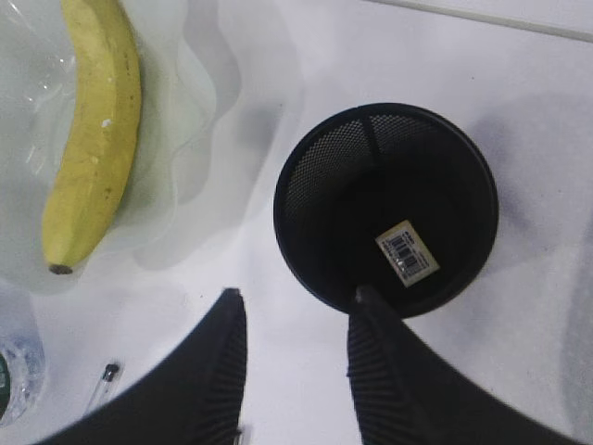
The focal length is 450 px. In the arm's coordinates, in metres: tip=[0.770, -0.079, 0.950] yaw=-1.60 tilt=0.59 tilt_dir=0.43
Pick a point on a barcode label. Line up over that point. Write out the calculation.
Barcode label: at (407, 253)
Where the gripper would land: (333, 284)
Offset right in the image ≈ 0.026 m
Offset up in the image ≈ 0.012 m
Image right, in the arm's axes = (cos(yaw), sin(yaw)) = (cos(-1.60), sin(-1.60)) = (-0.029, -1.000)
Image up, in the arm's axes = (-sin(yaw), cos(yaw)) = (1.000, -0.029)
Move = offset right · image right + offset up · image up = 0.026 · (-0.029, -1.000) + 0.012 · (1.000, -0.029) = (0.011, -0.026) m
New position = tip + move = (0.770, -0.079) + (0.011, -0.026) = (0.781, -0.105) m
Distance to move = √(0.011² + (-0.026)²) = 0.028 m
Lined up before the move (within 0.02 m)? 0.028 ≥ 0.02, so no
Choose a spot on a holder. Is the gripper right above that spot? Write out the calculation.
Holder: at (324, 167)
Where the gripper would land: (333, 284)
Offset right in the image ≈ -0.009 m
Offset up in the image ≈ 0.053 m
Image right, in the arm's axes = (cos(yaw), sin(yaw)) = (cos(-1.60), sin(-1.60)) = (-0.029, -1.000)
Image up, in the arm's axes = (-sin(yaw), cos(yaw)) = (1.000, -0.029)
Move = offset right · image right + offset up · image up = -0.009 · (-0.029, -1.000) + 0.053 · (1.000, -0.029) = (0.053, 0.007) m
New position = tip + move = (0.770, -0.079) + (0.053, 0.007) = (0.823, -0.072) m
Distance to move = √(0.053² + 0.007²) = 0.053 m
Lined up (within 0.02 m)? 0.053 ≥ 0.02, so no
